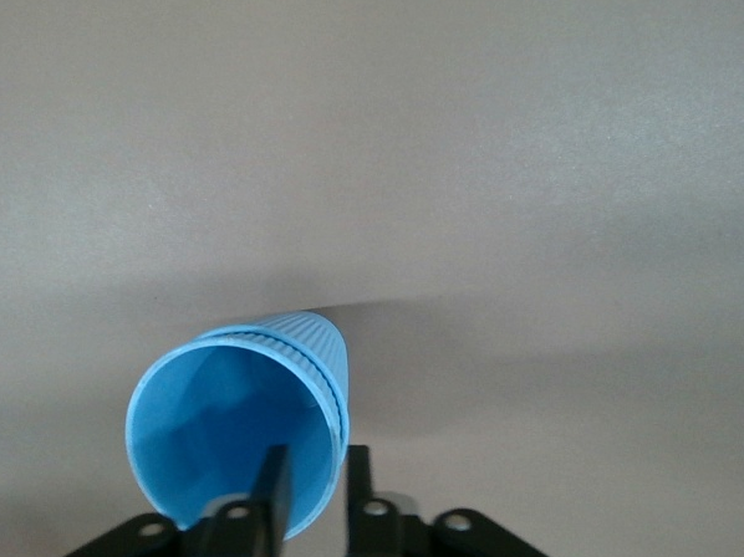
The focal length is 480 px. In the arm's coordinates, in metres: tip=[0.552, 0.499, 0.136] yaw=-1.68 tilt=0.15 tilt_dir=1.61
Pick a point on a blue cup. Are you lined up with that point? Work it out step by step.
Blue cup: pixel (244, 388)
Going straight down, the gripper lands at: (362, 363)
Gap right in the picture ≈ -0.060 m
Gap up in the picture ≈ -0.005 m
Picture right, in the arm's axes = (cos(yaw), sin(yaw)) = (cos(-1.68), sin(-1.68)) = (-0.109, -0.994)
Picture up, in the arm's axes = (-sin(yaw), cos(yaw)) = (0.994, -0.109)
Move = gap right * picture right + gap up * picture up = -0.060 * (-0.109, -0.994) + (-0.005) * (0.994, -0.109) = (0.002, 0.060) m
New position = tip + move = (0.552, 0.499) + (0.002, 0.060) = (0.554, 0.559) m
Length of the move = sqrt(0.002^2 + 0.060^2) = 0.060 m
Lined up (within 0.02 m)? 0.060 >= 0.02, so no
